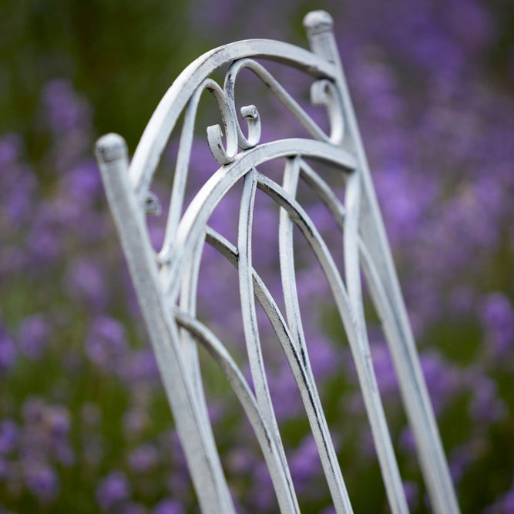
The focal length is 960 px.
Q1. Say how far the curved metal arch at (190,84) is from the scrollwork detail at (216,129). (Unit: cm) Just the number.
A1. 4

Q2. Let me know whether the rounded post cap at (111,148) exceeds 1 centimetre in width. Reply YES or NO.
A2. YES

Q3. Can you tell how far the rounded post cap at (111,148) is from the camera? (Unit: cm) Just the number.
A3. 73

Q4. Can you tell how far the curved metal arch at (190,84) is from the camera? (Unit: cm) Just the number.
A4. 83

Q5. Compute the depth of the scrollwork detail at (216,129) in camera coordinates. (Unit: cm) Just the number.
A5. 84

